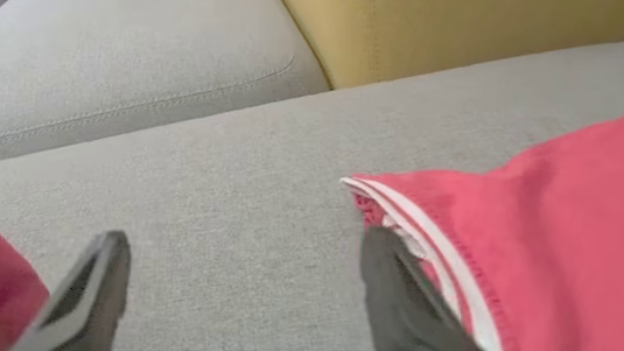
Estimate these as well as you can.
<question>Say the depth of the spot at [284, 206]. (Unit: centimetres)</question>
<answer>30.8cm.</answer>
<question>Give the depth of the spot at [338, 313] relative to the camera. (Unit: centimetres)</question>
<answer>24.0cm.</answer>
<question>Compute the depth of the spot at [11, 79] in camera coordinates. (Unit: centimetres)</question>
<answer>64.6cm.</answer>
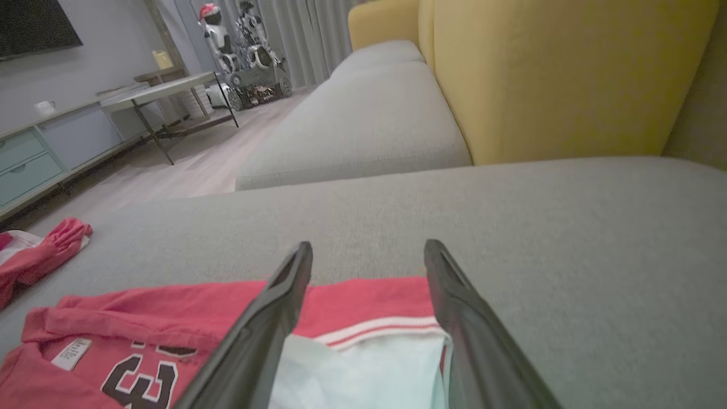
<question>Say the depth of the spot at [85, 207]. (Unit: centimetres)</question>
<answer>163.4cm.</answer>
<question>Give the depth of the spot at [61, 128] relative to the camera. (Unit: centimetres)</question>
<answer>175.1cm.</answer>
<question>Compute the depth of the spot at [589, 162] in camera coordinates. (Unit: centimetres)</question>
<answer>38.4cm.</answer>
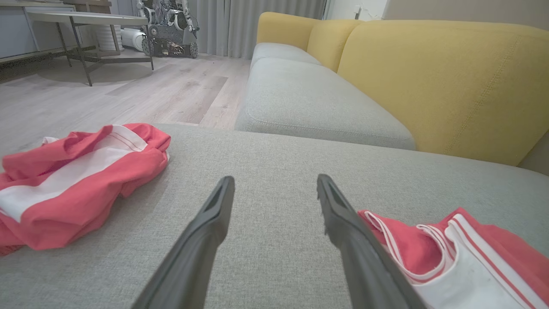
<question>Say the depth of the spot at [444, 234]. (Unit: centimetres)</question>
<answer>19.1cm.</answer>
<question>Give the depth of the spot at [307, 48] relative to the camera. (Unit: centimetres)</question>
<answer>248.2cm.</answer>
<question>Compute the depth of the spot at [467, 81] in camera coordinates. (Unit: centimetres)</question>
<answer>54.0cm.</answer>
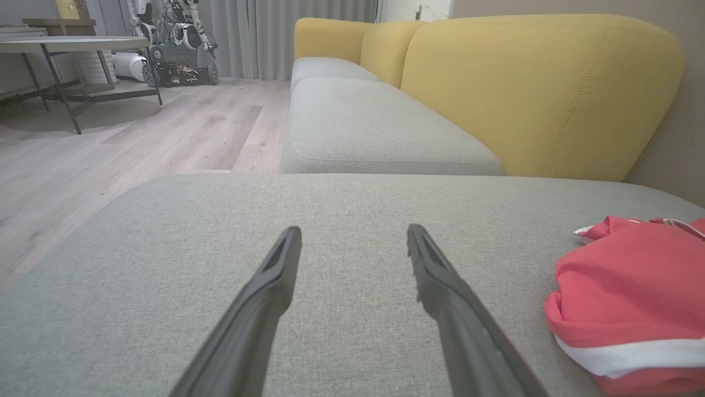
<question>Say the depth of the spot at [486, 122]. (Unit: centimetres)</question>
<answer>80.3cm.</answer>
<question>Give the depth of the spot at [137, 28] relative to the camera. (Unit: centimetres)</question>
<answer>256.5cm.</answer>
<question>Compute the depth of the spot at [454, 331] in camera coordinates. (Unit: centimetres)</question>
<answer>6.6cm.</answer>
